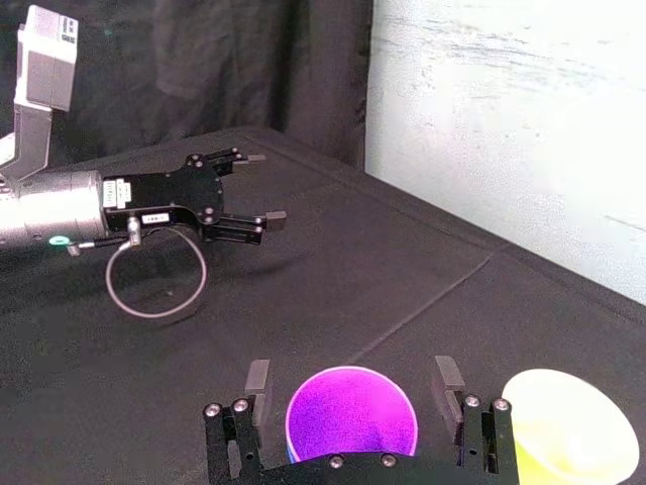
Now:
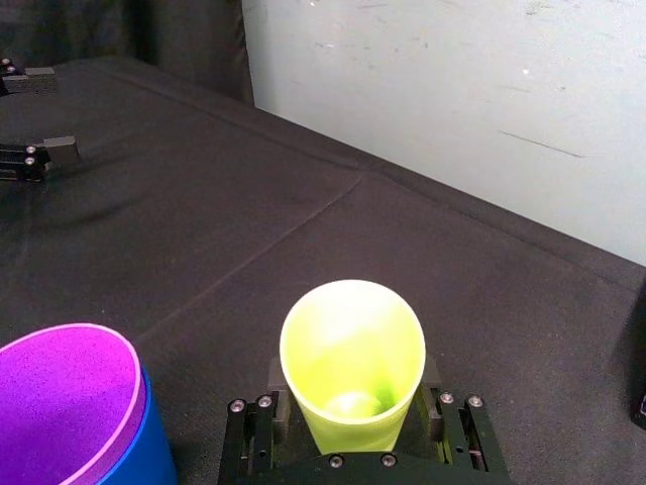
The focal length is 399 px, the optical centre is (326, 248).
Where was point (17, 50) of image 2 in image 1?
[189, 120]
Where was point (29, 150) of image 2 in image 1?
[257, 220]
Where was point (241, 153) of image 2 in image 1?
[380, 223]
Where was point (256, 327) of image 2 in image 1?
[422, 381]
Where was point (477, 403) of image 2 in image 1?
on the gripper
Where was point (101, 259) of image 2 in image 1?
[283, 306]
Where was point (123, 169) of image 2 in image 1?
[284, 229]
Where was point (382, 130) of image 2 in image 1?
[483, 203]
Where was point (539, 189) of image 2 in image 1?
out of view
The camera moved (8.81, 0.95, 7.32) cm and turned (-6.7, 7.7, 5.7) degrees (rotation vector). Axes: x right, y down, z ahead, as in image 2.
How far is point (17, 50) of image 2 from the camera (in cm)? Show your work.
Match in image 1: (189, 120)
Lens distortion: small
Without the rotation = (189, 120) rotated by (6.7, -7.7, -5.7) degrees = (101, 75)
Parallax in x = 101 - 17 = 84 px
Pixels from centre = 101 - 326 = -225 px
Depth = (focal length * move right - pixels from centre * move ahead) / parallax = (399 * 8.81 - (-225) * 7.32) / 84 = (3515.19 - (-1647)) / 84 = 5162.19 / 84 = 61.5 cm
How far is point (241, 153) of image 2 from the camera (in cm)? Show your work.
Match in image 1: (380, 223)
Lens distortion: small
Without the rotation = (380, 223) rotated by (6.7, -7.7, -5.7) degrees = (321, 173)
Parallax in x = 321 - 241 = 80 px
Pixels from centre = 321 - 326 = -5 px
Depth = (focal length * move right - pixels from centre * move ahead) / parallax = (399 * 8.81 - (-5) * 7.32) / 80 = (3515.19 - (-36.6)) / 80 = 3551.79 / 80 = 44.4 cm
